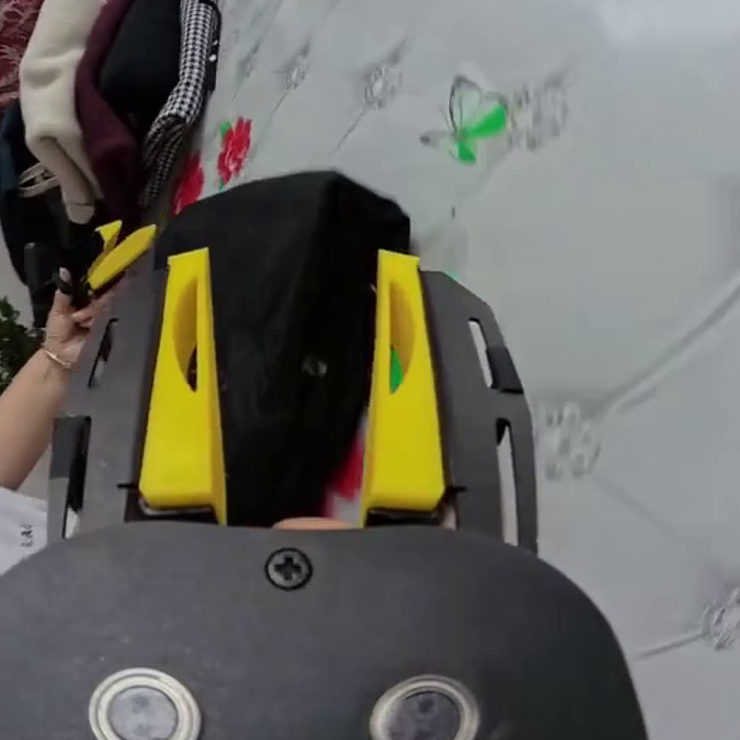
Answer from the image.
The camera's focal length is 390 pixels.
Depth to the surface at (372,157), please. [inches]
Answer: 8.0 inches
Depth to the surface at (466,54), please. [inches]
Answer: 5.9 inches
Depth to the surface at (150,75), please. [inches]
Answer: 12.9 inches
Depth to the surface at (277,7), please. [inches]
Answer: 10.2 inches
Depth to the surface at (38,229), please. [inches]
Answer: 19.2 inches
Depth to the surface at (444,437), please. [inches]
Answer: 3.0 inches
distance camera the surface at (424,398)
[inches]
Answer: 3.2 inches
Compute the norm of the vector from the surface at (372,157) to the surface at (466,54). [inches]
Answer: 3.1 inches
